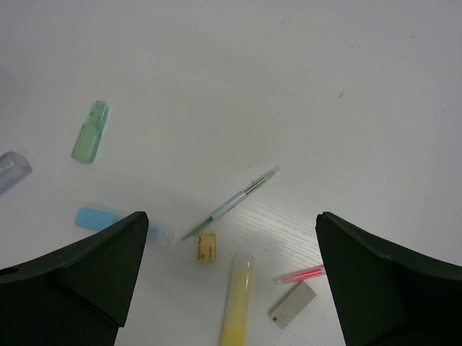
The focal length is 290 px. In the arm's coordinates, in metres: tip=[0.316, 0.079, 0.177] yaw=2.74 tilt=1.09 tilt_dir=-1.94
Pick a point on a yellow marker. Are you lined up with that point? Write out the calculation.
Yellow marker: at (238, 286)
Spot straight below the gripper: (244, 233)
Error right in the picture ~ -0.007 m
Error up in the picture ~ -0.060 m
Picture right, in the arm's axes = (cos(yaw), sin(yaw)) = (cos(2.74), sin(2.74)) = (-0.920, 0.391)
Picture up, in the arm's axes = (-sin(yaw), cos(yaw)) = (-0.391, -0.920)
Move = error right * picture right + error up * picture up = -0.007 * (-0.920, 0.391) + (-0.060) * (-0.391, -0.920) = (0.030, 0.052) m
Goal = tip + move = (0.316, 0.079) + (0.030, 0.052) = (0.346, 0.131) m
Distance to move = sqrt(0.030**2 + 0.052**2) = 0.060 m
Lined up (within 0.02 m)? 0.060 >= 0.02, so no
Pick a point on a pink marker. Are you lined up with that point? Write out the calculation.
Pink marker: at (315, 273)
Spot straight below the gripper: (244, 233)
Error right in the picture ~ 0.080 m
Error up in the picture ~ -0.047 m
Picture right, in the arm's axes = (cos(yaw), sin(yaw)) = (cos(2.74), sin(2.74)) = (-0.920, 0.391)
Picture up, in the arm's axes = (-sin(yaw), cos(yaw)) = (-0.391, -0.920)
Move = error right * picture right + error up * picture up = 0.080 * (-0.920, 0.391) + (-0.047) * (-0.391, -0.920) = (-0.055, 0.075) m
Goal = tip + move = (0.316, 0.079) + (-0.055, 0.075) = (0.261, 0.154) m
Distance to move = sqrt((-0.055)**2 + 0.075**2) = 0.093 m
Lined up (within 0.02 m)? 0.093 >= 0.02, so no
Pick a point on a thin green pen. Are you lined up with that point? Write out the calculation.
Thin green pen: at (257, 183)
Spot straight below the gripper: (244, 233)
Error right in the picture ~ 0.016 m
Error up in the picture ~ 0.059 m
Picture right, in the arm's axes = (cos(yaw), sin(yaw)) = (cos(2.74), sin(2.74)) = (-0.920, 0.391)
Picture up, in the arm's axes = (-sin(yaw), cos(yaw)) = (-0.391, -0.920)
Move = error right * picture right + error up * picture up = 0.016 * (-0.920, 0.391) + 0.059 * (-0.391, -0.920) = (-0.038, -0.048) m
Goal = tip + move = (0.316, 0.079) + (-0.038, -0.048) = (0.278, 0.031) m
Distance to move = sqrt((-0.038)**2 + (-0.048)**2) = 0.061 m
Lined up (within 0.02 m)? 0.061 >= 0.02, so no
